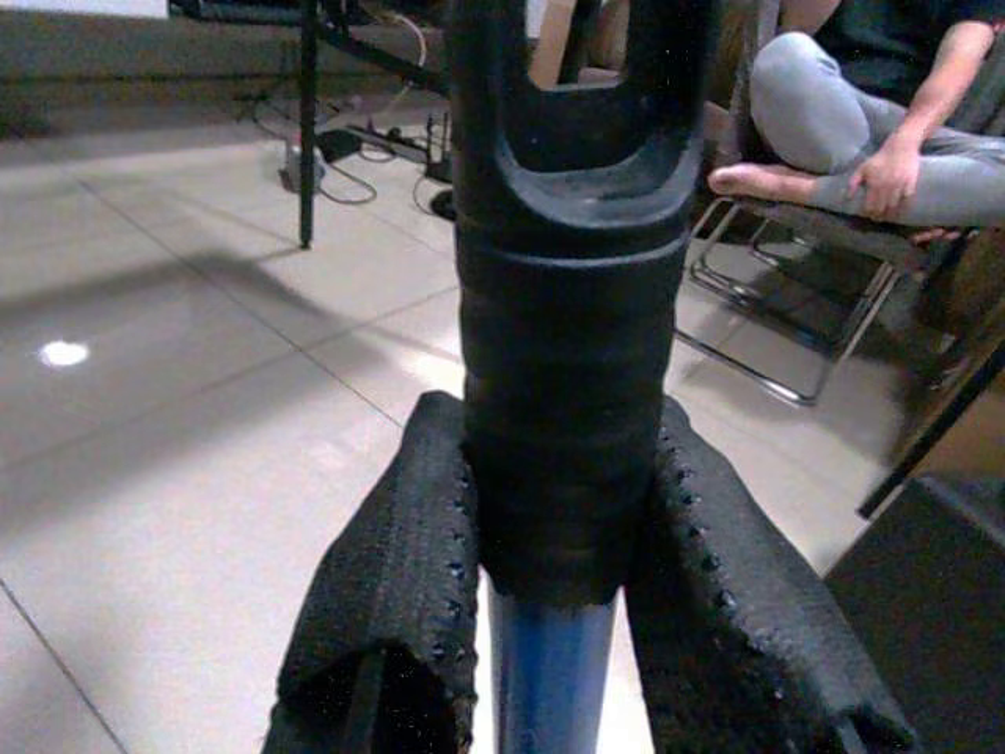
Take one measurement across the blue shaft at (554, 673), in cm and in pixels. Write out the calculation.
True span ~ 1.8 cm
Edge pixels: (493, 673), (606, 673)
Span in the image = 606 - 493 = 113 px
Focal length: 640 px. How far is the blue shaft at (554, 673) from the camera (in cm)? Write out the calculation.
Depth = focal length * true span / span in the image = 640 * 1.8 / 113 = 10.2 cm
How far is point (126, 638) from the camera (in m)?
0.688
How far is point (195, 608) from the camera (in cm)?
73.0
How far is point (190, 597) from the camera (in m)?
0.739
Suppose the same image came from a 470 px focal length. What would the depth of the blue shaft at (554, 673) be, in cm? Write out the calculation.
Depth = focal length * true span / span in the image = 470 * 1.8 / 113 = 7.5 cm
